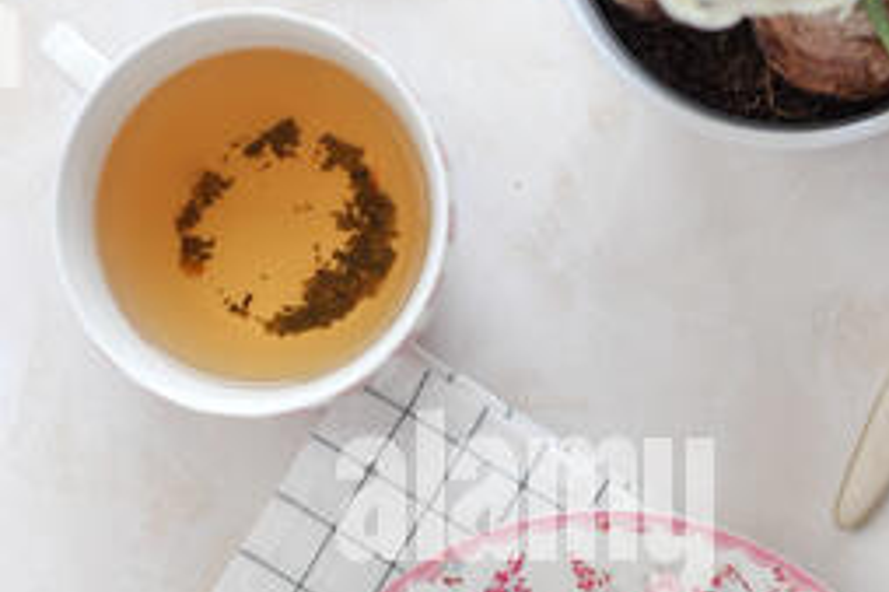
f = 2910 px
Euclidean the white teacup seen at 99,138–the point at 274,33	0.06m
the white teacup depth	0.80m
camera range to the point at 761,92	0.77m
